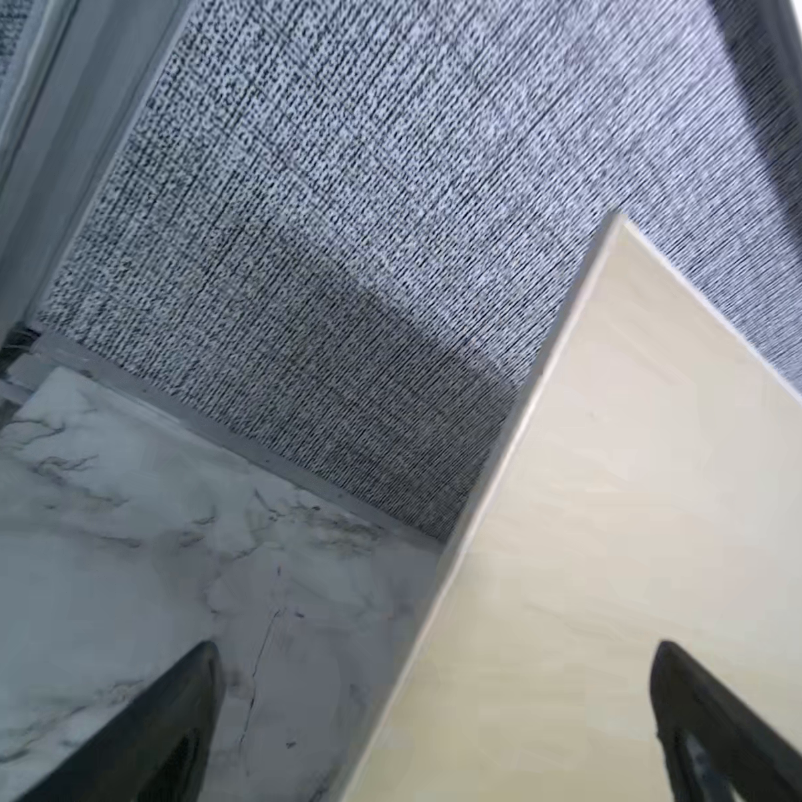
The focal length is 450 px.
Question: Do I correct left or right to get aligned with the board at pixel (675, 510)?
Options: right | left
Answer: right

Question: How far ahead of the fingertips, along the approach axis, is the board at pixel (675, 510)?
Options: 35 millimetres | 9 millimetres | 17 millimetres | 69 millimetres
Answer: 69 millimetres

